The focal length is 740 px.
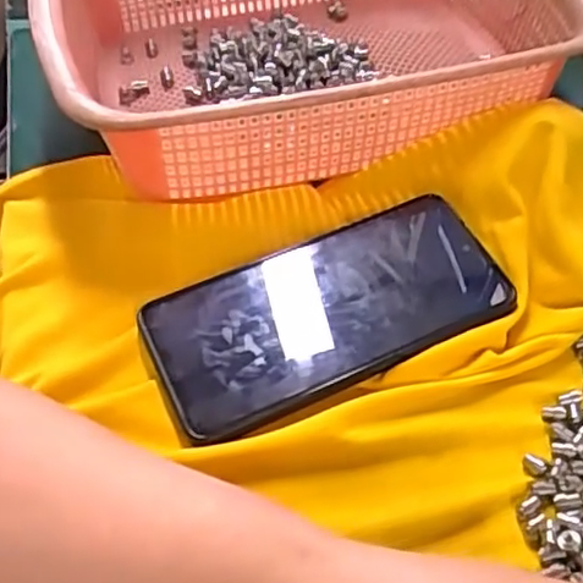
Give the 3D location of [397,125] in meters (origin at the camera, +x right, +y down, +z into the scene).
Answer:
(0.055, -0.086, 0.386)

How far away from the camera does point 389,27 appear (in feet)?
1.692

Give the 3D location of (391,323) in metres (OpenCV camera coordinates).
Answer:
(0.045, 0.015, 0.334)

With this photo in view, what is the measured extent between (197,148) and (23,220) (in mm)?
106

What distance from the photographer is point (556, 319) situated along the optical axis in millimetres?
342

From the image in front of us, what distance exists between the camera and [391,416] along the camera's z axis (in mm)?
315

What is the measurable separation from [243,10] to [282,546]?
41.7cm

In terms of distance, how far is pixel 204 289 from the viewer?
348mm

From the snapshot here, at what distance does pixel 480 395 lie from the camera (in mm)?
324

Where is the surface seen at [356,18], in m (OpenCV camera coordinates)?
(0.045, -0.188, 0.521)

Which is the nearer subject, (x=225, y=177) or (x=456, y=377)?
(x=456, y=377)

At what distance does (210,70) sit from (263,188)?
112 mm

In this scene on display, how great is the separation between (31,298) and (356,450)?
17.5 centimetres

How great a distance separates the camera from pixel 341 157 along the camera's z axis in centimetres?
39.5

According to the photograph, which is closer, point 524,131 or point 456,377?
point 456,377

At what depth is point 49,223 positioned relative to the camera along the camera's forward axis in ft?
1.302

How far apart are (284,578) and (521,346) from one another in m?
0.176

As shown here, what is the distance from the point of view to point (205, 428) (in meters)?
0.306

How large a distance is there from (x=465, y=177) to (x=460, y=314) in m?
0.080

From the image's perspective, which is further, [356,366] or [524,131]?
[524,131]

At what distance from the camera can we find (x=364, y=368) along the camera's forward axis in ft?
1.062
